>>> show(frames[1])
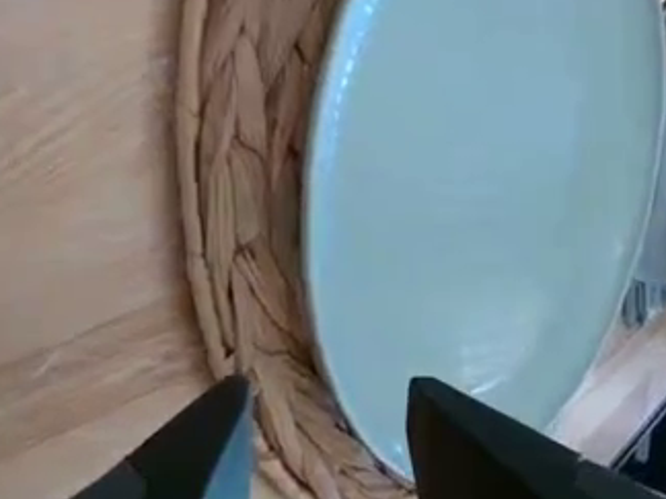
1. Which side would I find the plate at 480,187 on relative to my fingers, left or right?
Right.
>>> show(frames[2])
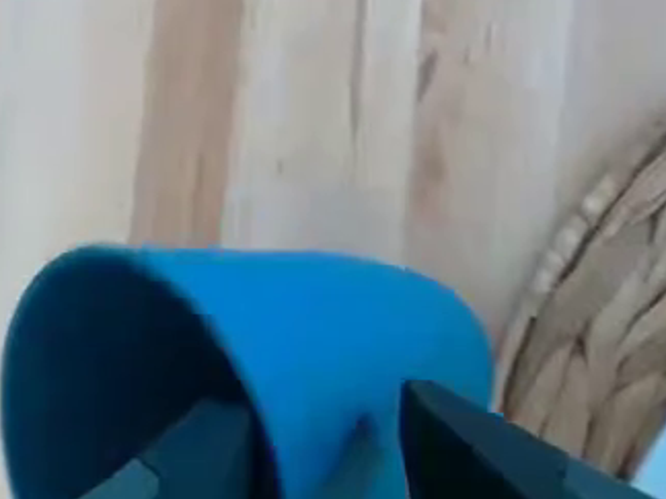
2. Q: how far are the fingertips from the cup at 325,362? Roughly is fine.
10 millimetres.
